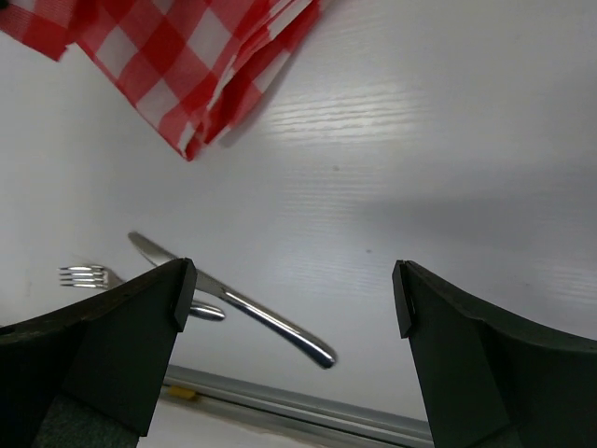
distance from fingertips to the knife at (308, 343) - 171 millimeters
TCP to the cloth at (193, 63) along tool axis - 175 millimeters
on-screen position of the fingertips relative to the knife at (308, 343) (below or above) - above
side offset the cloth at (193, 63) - left: 77 millimeters
